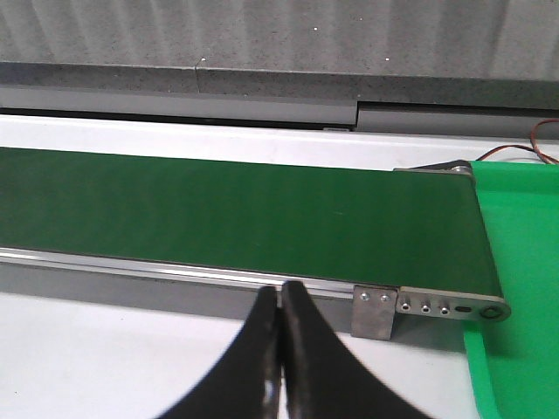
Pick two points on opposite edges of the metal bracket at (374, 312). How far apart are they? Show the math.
True size: about 3.3 cm
Endpoints: (352, 311), (394, 314)
Apparent size = sqrt((394 - 352)^2 + (314 - 311)^2) = 42 px
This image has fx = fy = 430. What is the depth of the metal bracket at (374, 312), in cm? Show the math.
Depth = focal length * true size / apparent size = 430 * 3.3 / 42 = 33.8 cm
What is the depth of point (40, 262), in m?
0.383
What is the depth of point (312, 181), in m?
0.440
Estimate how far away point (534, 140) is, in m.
0.594
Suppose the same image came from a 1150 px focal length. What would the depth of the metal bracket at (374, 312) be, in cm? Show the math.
Depth = focal length * true size / apparent size = 1150 * 3.3 / 42 = 90.4 cm
